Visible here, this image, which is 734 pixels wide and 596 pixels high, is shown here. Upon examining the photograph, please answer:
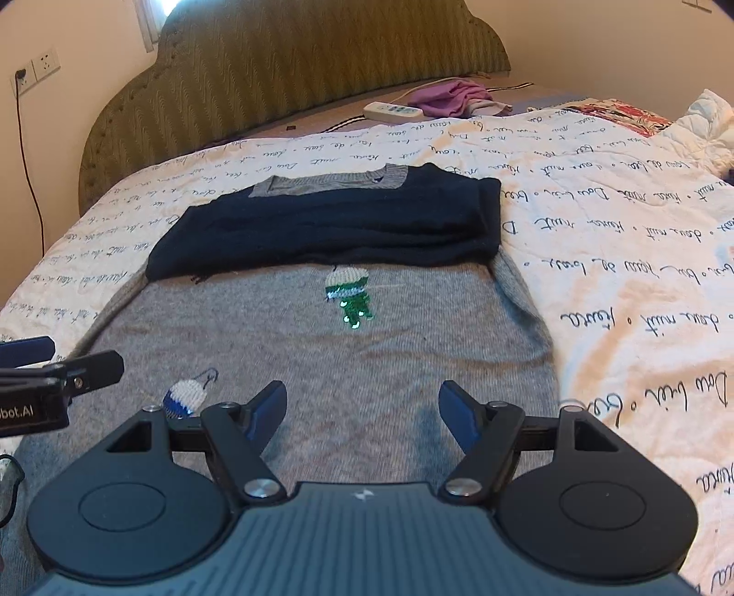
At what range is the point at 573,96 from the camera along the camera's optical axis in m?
0.982

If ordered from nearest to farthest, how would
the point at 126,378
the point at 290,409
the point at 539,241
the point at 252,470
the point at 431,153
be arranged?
1. the point at 252,470
2. the point at 290,409
3. the point at 126,378
4. the point at 539,241
5. the point at 431,153

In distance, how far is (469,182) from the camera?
30.8 centimetres

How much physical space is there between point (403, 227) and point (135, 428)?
0.836 feet

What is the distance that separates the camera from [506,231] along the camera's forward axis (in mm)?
286

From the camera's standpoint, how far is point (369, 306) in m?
0.236

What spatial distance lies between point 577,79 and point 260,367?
1950 mm

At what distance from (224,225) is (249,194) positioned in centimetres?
10.4

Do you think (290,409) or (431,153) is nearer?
(290,409)

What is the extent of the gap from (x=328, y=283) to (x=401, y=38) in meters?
1.327

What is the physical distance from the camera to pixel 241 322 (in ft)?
0.804

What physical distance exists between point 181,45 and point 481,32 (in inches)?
55.89

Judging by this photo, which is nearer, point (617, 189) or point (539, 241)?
point (539, 241)

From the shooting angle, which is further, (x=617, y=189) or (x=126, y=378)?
(x=617, y=189)

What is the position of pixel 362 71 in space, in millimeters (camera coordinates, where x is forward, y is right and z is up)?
(1048, -6, 868)

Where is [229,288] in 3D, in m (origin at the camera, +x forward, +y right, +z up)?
(0.278, -0.115, 0.016)

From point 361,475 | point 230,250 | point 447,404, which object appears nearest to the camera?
point 447,404

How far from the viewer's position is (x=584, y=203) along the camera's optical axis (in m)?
0.299

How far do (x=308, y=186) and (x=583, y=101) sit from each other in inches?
47.07

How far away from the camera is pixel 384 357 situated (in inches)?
7.98

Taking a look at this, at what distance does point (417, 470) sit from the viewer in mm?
148

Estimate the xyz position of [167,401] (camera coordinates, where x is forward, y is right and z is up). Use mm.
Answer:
(199, -132, -64)

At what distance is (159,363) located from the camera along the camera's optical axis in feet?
0.741
